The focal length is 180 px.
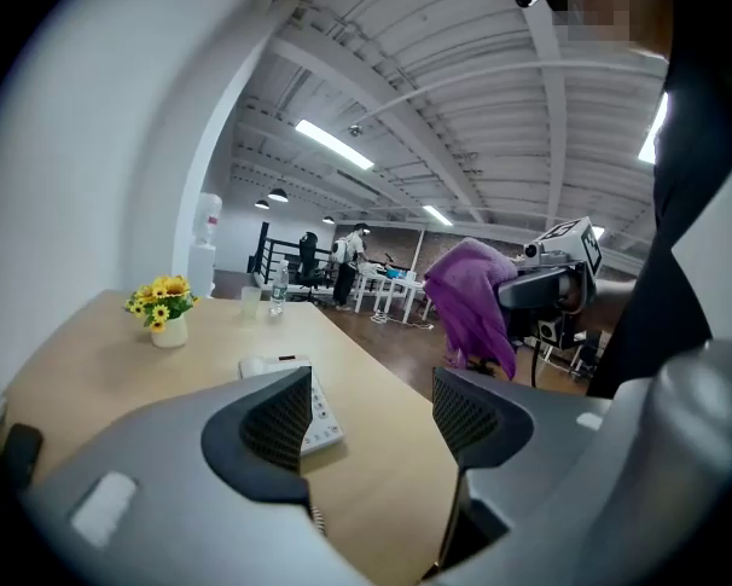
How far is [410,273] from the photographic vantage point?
370.0 cm

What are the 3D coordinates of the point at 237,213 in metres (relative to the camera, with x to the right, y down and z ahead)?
(-3.707, -2.247, 4.350)

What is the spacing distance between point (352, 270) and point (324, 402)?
286.9 cm

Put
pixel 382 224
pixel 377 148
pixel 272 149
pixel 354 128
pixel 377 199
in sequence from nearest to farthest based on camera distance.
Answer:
pixel 354 128
pixel 377 148
pixel 272 149
pixel 377 199
pixel 382 224

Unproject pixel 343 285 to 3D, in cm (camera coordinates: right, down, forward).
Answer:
(-40.1, -13.0, 324.7)

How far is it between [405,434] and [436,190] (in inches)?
173.57

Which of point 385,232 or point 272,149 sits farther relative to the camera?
point 385,232

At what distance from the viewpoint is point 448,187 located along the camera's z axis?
325.1 centimetres

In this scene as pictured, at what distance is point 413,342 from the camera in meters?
2.744

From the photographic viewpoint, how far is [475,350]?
0.523 feet

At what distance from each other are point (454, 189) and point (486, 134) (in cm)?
124.7

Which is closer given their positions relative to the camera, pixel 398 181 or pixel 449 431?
pixel 449 431

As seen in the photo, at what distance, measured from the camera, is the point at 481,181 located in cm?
261.1

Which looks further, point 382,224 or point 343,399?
point 382,224

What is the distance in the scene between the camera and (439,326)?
3.818 m

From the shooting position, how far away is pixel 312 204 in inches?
209.91

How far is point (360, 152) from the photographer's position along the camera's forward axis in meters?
2.068

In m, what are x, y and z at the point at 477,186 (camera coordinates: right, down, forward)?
(2.131, -2.020, 2.824)

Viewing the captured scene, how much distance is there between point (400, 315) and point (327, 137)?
133.94 inches

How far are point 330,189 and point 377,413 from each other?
5.409 meters

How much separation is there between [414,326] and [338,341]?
3.022 meters

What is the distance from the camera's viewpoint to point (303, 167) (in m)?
3.846

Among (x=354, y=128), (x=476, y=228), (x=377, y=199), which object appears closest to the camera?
(x=354, y=128)
